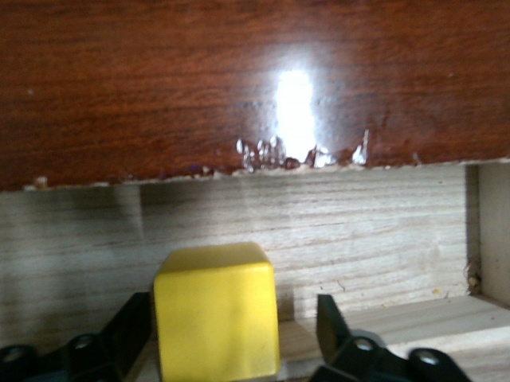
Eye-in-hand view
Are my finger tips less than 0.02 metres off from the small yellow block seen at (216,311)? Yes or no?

no

